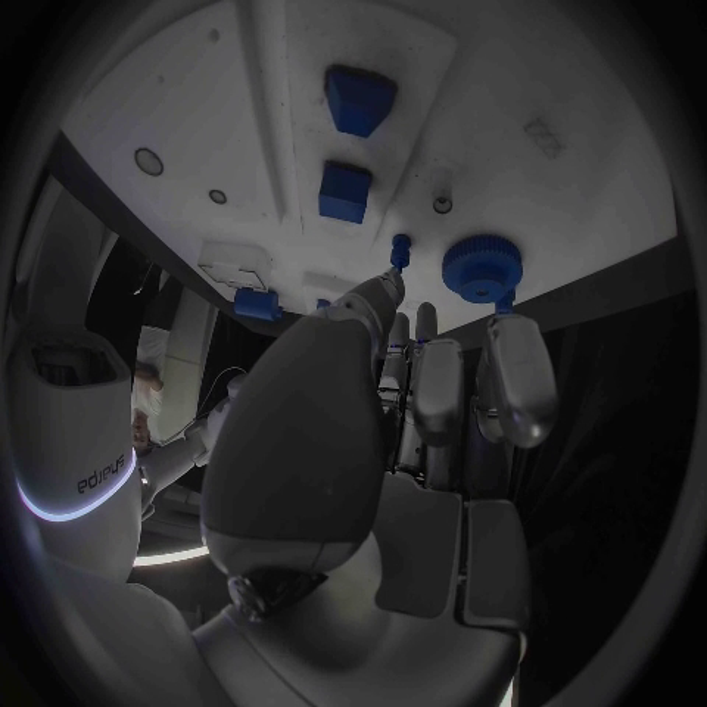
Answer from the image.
Prompt: Along the viewing direction, how far away is the blue gear at (483, 265)?
Response: Roughly 11.2 cm

Prompt: Along the viewing direction, how far away is the small blue peg at (398, 251)?
Response: Roughly 12.6 cm

Prompt: Along the viewing direction, how far away is the spot at (221, 366)?
Response: Roughly 144.2 cm

Prompt: Along the viewing direction, how far away is the spot at (424, 290)?
Response: Roughly 19.2 cm

Prompt: Along the viewing direction, how far away is the spot at (463, 242)?
Response: Roughly 11.4 cm

